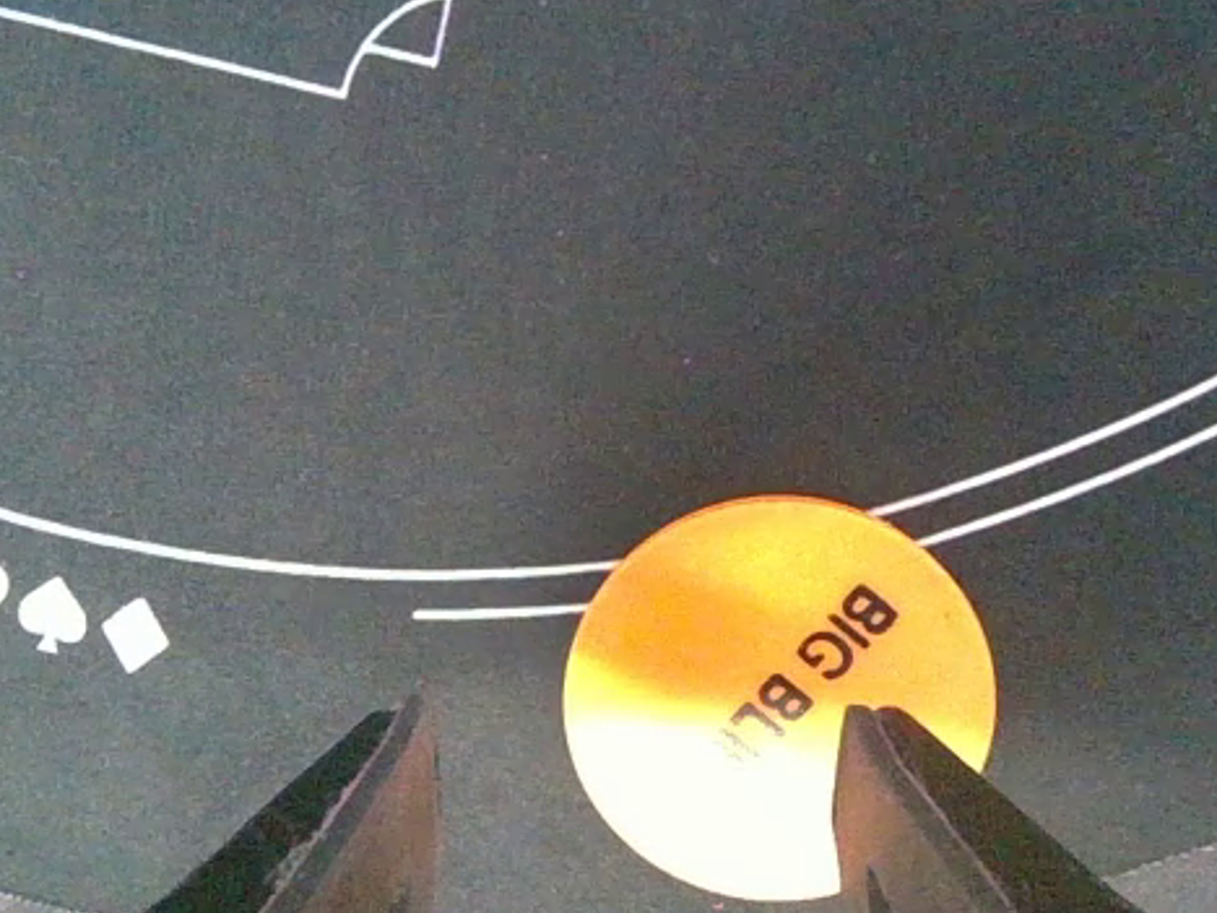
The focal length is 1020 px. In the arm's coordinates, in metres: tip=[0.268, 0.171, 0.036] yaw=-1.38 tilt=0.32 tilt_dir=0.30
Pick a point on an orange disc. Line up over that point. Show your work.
Orange disc: at (778, 698)
Going straight down, the gripper lands at: (642, 678)
Error right in the picture ≈ 0.015 m
Error up in the picture ≈ -0.002 m
Picture right, in the arm's axes = (cos(yaw), sin(yaw)) = (cos(-1.38), sin(-1.38)) = (0.190, -0.982)
Picture up, in the arm's axes = (-sin(yaw), cos(yaw)) = (0.982, 0.190)
Move = error right * picture right + error up * picture up = 0.015 * (0.190, -0.982) + (-0.002) * (0.982, 0.190) = (0.001, -0.015) m
Target = tip + move = (0.268, 0.171) + (0.001, -0.015) = (0.269, 0.156) m
Distance to move = sqrt(0.001^2 + (-0.015)^2) = 0.015 m
Lined up before moving (within 0.02 m)? 0.015 < 0.02, so yes
